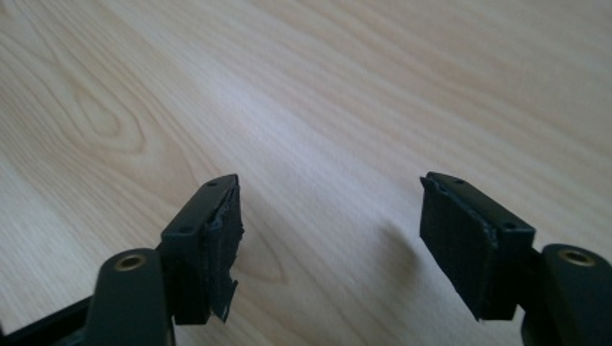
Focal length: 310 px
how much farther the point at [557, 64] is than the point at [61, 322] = 106 mm
